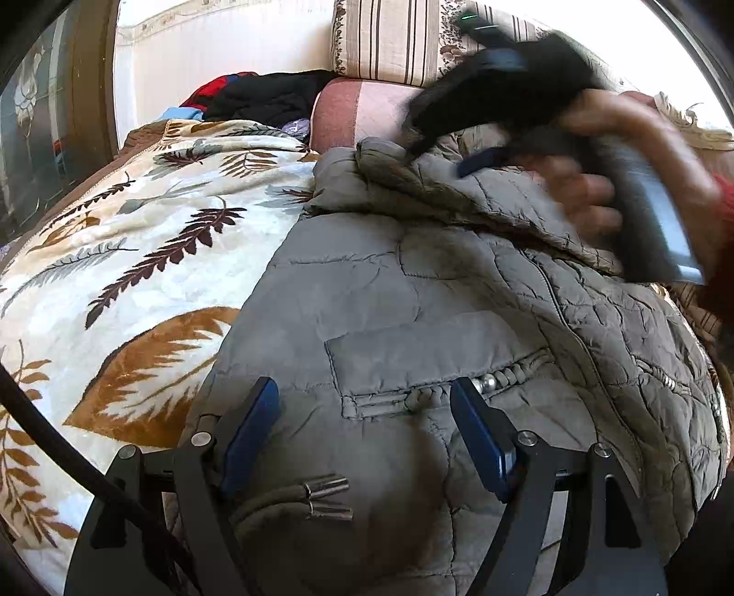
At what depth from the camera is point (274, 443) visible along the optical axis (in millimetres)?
107

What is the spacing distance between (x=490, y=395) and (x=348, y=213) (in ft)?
0.670

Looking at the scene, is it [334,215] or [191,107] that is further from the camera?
[191,107]

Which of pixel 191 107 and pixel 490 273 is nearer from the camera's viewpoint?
pixel 490 273

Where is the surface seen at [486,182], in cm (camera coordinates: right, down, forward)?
(13.5, -13.8, 27.3)

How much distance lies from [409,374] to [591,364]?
0.144 meters

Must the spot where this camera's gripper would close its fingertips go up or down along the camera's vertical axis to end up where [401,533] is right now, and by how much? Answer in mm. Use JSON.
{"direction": "down", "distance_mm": 57}

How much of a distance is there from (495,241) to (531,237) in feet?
0.163

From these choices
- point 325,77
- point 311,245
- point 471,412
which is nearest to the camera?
point 471,412

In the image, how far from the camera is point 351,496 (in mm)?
95

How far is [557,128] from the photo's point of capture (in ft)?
0.332

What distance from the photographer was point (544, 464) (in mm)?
57

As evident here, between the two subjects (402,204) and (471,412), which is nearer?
(471,412)

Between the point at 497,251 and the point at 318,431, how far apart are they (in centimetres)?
24.6

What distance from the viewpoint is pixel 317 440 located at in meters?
0.113

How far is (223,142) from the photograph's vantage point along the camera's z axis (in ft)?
1.491

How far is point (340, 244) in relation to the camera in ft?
0.730

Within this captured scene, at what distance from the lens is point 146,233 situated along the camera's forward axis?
25.2 centimetres

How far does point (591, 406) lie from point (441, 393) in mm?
101

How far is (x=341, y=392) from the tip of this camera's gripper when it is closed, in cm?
1.5

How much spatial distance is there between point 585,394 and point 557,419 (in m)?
0.036

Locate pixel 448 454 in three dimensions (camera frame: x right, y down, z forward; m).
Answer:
(0.040, 0.071, 0.119)

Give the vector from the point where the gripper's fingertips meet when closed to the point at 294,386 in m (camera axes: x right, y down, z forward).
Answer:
(-0.034, 0.004, 0.001)

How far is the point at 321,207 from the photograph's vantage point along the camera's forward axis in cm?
26.7

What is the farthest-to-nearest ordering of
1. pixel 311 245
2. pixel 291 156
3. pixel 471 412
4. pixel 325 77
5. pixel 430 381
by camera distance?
pixel 325 77 > pixel 291 156 > pixel 311 245 > pixel 430 381 > pixel 471 412

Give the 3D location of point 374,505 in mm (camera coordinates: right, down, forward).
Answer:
(4, 81, 94)

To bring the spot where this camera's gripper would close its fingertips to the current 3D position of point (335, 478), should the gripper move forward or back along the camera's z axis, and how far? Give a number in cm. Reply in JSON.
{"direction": "back", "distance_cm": 3.5}
